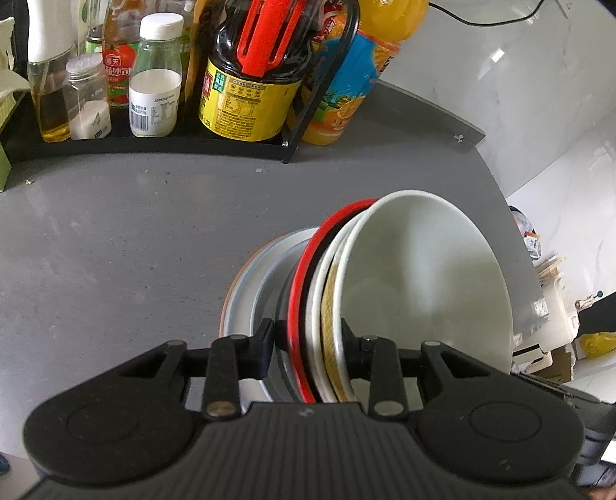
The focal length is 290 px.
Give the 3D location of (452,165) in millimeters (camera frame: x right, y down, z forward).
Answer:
(316, -193, 535)

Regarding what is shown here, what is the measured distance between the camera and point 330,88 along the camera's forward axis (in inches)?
11.50

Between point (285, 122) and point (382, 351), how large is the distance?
0.970 ft

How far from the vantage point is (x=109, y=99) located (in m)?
0.24

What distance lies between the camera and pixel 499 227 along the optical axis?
520 millimetres

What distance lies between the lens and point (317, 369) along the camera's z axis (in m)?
0.11

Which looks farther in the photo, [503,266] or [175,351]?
[503,266]

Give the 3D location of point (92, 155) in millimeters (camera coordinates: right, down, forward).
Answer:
(-236, -113, 242)

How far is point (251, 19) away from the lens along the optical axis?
0.596ft

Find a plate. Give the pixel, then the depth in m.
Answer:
(250, 285), 0.211 m

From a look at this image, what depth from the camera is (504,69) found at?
435 mm

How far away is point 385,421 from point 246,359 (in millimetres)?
56

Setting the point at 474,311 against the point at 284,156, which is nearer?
the point at 474,311

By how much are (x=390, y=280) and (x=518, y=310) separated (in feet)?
1.36

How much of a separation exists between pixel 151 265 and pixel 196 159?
5.30 inches

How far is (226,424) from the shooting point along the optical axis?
0.173 feet

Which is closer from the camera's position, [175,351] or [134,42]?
[175,351]

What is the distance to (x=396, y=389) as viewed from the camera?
6.8 centimetres
